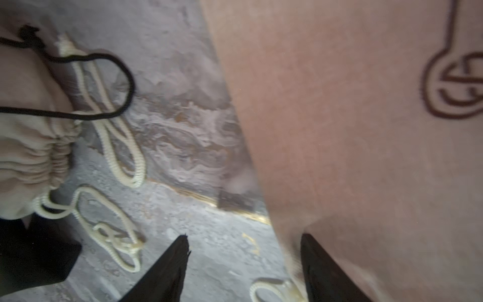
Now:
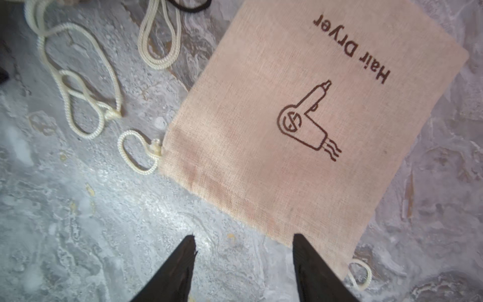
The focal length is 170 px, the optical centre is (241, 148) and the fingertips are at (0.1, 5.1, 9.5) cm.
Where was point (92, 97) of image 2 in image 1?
[119, 237]
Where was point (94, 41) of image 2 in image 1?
[94, 191]
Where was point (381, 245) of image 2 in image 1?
out of view
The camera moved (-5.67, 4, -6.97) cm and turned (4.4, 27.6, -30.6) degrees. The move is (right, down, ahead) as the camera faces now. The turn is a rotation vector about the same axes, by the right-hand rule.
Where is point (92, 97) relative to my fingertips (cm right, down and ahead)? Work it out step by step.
Match in image 1: (119, 237)
Lens distortion: small
With the camera's turn undone = (119, 237) rotated by (-4.4, -27.6, 30.6) degrees = (-198, 160)
Parallax in x = -198 - 92 = -290 px
Pixels from centre = -198 - 241 = -439 px
Depth = (focal length * move right - pixels from centre * move ahead) / parallax = (170 * (-5.67) - (-439) * (-6.97)) / (-290) = (-963.9 - 3059.83) / (-290) = -4023.73 / (-290) = 13.9 cm
Right of the camera ~ -12.2 cm
Down from the camera ~ -3.9 cm
From the fingertips = (right, down, depth) - fingertips = (-12.2, -3.9, 13.9) - (0.1, 5.1, 9.5) = (-12.3, -9.0, 4.4) cm
Would closing now pinch that exact spot? no
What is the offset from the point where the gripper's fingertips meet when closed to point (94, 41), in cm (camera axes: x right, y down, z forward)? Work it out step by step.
Match in image 1: (94, 191)
Lens distortion: small
With the camera's turn undone = (94, 191) rotated by (-4.4, -27.6, 30.6) degrees = (-201, 50)
Parallax in x = -201 - 94 = -295 px
Pixels from centre = -201 - 241 = -442 px
Depth = (focal length * move right - pixels from centre * move ahead) / parallax = (170 * (-5.67) - (-442) * (-6.97)) / (-295) = (-963.9 - 3080.74) / (-295) = -4044.64 / (-295) = 13.7 cm
Right of the camera ~ -12.0 cm
Down from the camera ~ -8.0 cm
From the fingertips = (right, down, depth) - fingertips = (-12.0, -8.0, 13.7) - (0.1, 5.1, 9.5) = (-12.1, -13.1, 4.2) cm
Would closing now pinch that exact spot? no
